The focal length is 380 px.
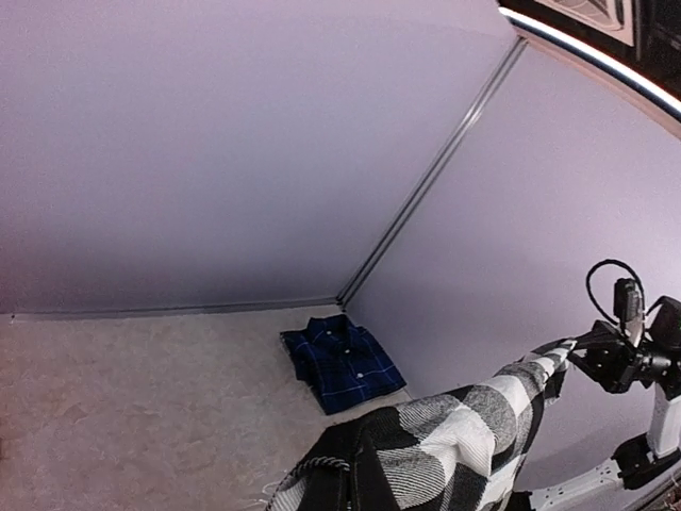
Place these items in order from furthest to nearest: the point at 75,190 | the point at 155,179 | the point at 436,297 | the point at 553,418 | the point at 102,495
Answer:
the point at 436,297 → the point at 553,418 → the point at 155,179 → the point at 75,190 → the point at 102,495

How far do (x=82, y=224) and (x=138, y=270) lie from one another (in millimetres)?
161

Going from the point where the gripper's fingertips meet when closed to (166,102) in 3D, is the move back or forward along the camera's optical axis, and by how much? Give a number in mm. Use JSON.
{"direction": "forward", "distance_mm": 379}

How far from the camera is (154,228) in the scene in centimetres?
60.5

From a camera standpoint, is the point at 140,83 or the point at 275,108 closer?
the point at 140,83

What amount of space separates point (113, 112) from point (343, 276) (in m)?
0.797

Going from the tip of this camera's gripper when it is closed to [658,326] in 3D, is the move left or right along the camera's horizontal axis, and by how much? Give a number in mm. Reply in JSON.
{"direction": "right", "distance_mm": 467}

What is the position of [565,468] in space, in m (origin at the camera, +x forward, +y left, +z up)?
(0.718, -0.559, -0.531)

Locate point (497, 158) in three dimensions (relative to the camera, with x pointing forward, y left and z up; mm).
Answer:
(892, -402, 253)

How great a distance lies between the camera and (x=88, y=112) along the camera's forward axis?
0.406 m

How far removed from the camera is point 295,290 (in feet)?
3.286

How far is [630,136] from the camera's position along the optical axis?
658 millimetres

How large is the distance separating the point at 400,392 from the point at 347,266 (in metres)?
0.384

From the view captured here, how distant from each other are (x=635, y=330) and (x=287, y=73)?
0.649m

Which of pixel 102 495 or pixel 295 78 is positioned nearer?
pixel 102 495

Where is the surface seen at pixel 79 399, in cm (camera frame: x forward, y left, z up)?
(46.4, 41.5, -22.7)

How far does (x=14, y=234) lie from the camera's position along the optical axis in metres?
0.427

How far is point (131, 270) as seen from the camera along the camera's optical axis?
2.068 ft

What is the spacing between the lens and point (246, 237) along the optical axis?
2.509ft

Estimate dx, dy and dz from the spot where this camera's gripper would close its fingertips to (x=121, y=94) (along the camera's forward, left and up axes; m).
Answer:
(0.328, 0.302, 0.273)

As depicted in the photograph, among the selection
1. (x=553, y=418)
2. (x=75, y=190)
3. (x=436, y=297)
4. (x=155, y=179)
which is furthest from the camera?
(x=436, y=297)

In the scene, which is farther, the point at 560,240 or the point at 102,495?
the point at 560,240

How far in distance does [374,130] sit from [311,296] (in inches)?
20.26

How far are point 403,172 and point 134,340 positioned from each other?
0.732 meters

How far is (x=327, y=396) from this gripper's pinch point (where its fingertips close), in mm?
714

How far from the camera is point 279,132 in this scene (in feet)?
2.090

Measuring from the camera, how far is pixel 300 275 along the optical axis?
0.970m
